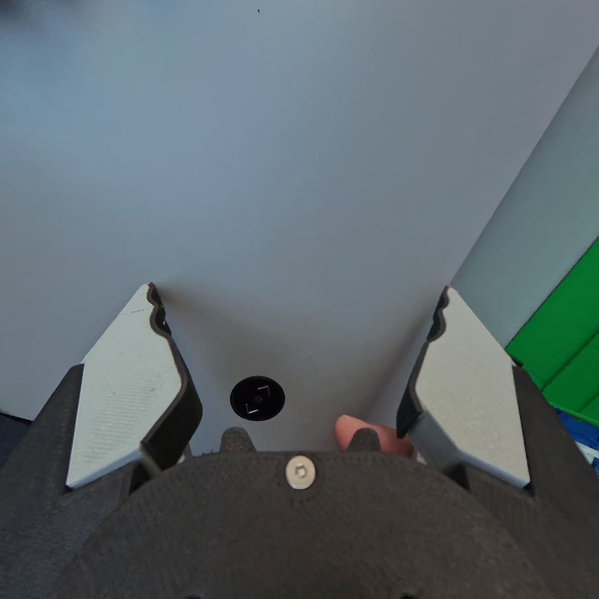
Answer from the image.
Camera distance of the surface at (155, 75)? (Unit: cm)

11.1 cm.

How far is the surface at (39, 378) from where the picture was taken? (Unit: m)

0.149 m.

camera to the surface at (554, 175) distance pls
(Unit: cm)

19.5 cm.

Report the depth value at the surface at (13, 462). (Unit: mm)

54 mm.

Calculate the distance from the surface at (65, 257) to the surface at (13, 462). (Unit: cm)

11.2 cm.

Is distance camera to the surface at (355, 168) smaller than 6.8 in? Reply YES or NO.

YES.

